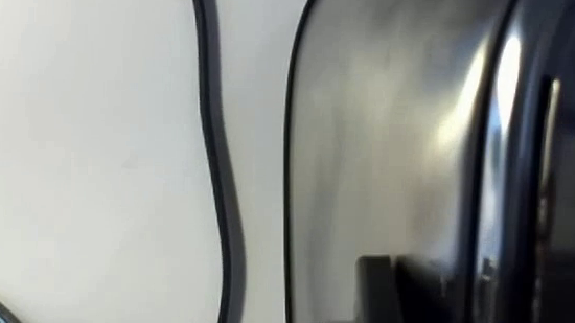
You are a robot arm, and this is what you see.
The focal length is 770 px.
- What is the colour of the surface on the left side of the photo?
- The surface on the left side is white to pale grey.
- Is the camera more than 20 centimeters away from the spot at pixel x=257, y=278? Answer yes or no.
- yes
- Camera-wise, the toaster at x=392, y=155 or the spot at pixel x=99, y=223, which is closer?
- The toaster at x=392, y=155 is the nearer one.
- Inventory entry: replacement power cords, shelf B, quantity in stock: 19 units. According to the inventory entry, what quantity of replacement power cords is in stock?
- 19 units
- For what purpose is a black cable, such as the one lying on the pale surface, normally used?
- Carrying electrical power or signals
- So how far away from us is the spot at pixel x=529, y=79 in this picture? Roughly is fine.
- Estimated at 13 centimeters.
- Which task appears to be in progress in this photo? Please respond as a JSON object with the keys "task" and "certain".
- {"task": "possibly approaching or handling a shiny metallic object", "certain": false}
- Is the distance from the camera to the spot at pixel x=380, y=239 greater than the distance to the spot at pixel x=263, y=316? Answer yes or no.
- no
